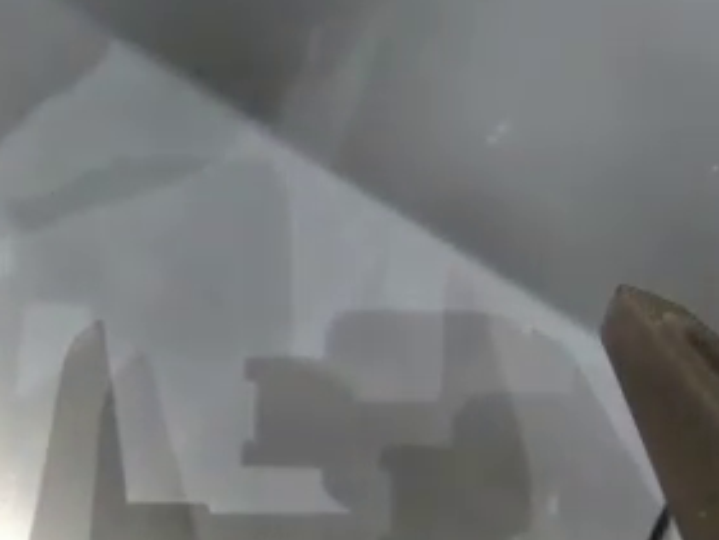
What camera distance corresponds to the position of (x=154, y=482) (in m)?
0.179

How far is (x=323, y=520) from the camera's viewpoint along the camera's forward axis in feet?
0.603

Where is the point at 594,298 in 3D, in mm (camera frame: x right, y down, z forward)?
(57, 7, 219)

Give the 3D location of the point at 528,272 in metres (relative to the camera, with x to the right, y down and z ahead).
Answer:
(0.041, 0.001, 0.217)

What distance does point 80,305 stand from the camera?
189 millimetres

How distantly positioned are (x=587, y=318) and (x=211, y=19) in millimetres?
125

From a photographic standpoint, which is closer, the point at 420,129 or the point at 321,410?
the point at 321,410

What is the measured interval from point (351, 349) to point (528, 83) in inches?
3.64

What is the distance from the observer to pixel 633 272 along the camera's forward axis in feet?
0.733

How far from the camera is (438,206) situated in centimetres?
21.9

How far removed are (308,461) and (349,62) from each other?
10.8 cm

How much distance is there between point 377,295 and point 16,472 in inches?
3.71

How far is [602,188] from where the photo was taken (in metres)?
0.231

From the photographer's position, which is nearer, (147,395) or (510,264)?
(147,395)

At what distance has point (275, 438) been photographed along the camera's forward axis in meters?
0.188

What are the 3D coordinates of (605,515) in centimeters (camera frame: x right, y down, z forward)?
(5.5, 5.7, 19.7)

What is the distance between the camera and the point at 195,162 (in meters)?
0.210

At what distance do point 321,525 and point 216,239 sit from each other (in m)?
0.073

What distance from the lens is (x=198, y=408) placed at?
187mm

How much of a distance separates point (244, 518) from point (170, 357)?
1.60 inches

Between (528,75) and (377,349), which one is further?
(528,75)
